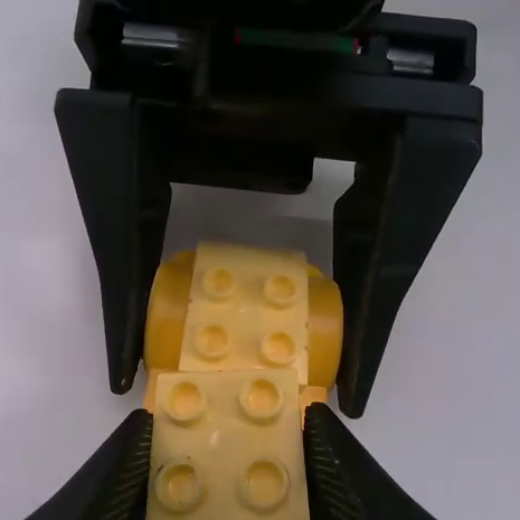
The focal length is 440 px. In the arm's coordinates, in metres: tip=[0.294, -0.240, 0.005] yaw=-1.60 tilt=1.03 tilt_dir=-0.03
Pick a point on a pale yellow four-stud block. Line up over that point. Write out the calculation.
Pale yellow four-stud block: at (225, 447)
Going straight down, the gripper lands at: (229, 431)
Error right in the image ≈ -0.001 m
Error up in the image ≈ -0.004 m
Image right, in the arm's axes = (cos(yaw), sin(yaw)) = (cos(-1.60), sin(-1.60)) = (-0.029, -1.000)
Image up, in the arm's axes = (-sin(yaw), cos(yaw)) = (1.000, -0.029)
Move = error right × image right + error up × image up = -0.001 × (-0.029, -1.000) + (-0.004) × (1.000, -0.029) = (-0.004, 0.001) m
Goal = tip + move = (0.294, -0.240) + (-0.004, 0.001) = (0.290, -0.239) m
Distance to move = √((-0.004)² + 0.001²) = 0.004 m
Lined up already (within 0.02 m)? 0.004 < 0.02, so yes
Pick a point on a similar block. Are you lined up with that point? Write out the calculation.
Similar block: at (244, 301)
Going straight down, the gripper lands at: (229, 431)
Error right in the image ≈ 0.004 m
Error up in the image ≈ 0.033 m
Image right, in the arm's axes = (cos(yaw), sin(yaw)) = (cos(-1.60), sin(-1.60)) = (-0.029, -1.000)
Image up, in the arm's axes = (-sin(yaw), cos(yaw)) = (1.000, -0.029)
Move = error right × image right + error up × image up = 0.004 × (-0.029, -1.000) + 0.033 × (1.000, -0.029) = (0.033, -0.005) m
Goal = tip + move = (0.294, -0.240) + (0.033, -0.005) = (0.327, -0.245) m
Distance to move = √(0.033² + (-0.005)²) = 0.033 m
Lined up (within 0.02 m)? 0.033 ≥ 0.02, so no
